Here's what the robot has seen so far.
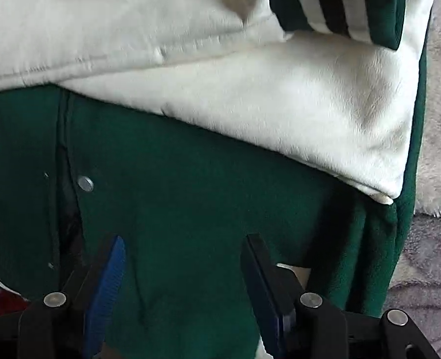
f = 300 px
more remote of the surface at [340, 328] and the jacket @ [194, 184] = jacket @ [194, 184]
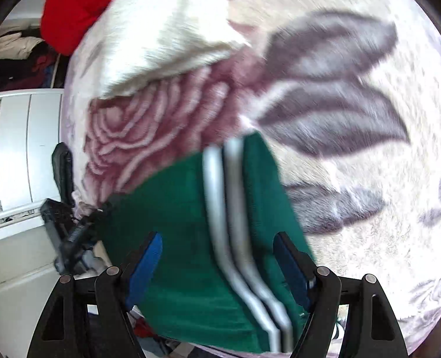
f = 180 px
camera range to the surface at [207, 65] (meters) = 0.233
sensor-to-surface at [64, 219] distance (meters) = 0.280
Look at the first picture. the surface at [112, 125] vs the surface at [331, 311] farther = surface at [112, 125]
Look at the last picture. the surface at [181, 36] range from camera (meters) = 0.165
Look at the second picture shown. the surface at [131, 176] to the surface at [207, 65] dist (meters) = 0.256
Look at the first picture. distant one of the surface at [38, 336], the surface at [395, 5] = surface at [395, 5]
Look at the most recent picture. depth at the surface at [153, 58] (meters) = 0.189
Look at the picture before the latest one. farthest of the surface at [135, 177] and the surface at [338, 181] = surface at [135, 177]
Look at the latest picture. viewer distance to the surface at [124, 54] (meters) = 0.205
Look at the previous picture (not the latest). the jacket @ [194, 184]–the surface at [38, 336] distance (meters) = 0.158
